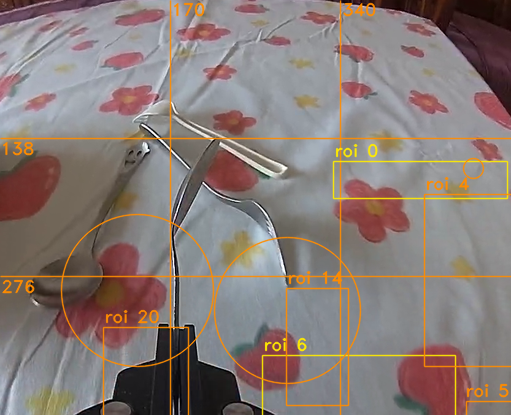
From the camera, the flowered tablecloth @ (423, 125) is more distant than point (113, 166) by 5.5 centimeters.
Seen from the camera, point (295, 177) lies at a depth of 27.4 centimeters.
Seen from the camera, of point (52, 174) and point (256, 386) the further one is point (52, 174).
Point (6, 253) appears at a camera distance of 21.9 centimeters.
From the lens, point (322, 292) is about 21.1 centimeters away.
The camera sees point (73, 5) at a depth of 98.0 centimeters.
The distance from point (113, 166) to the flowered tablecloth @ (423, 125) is 28.1 centimeters.
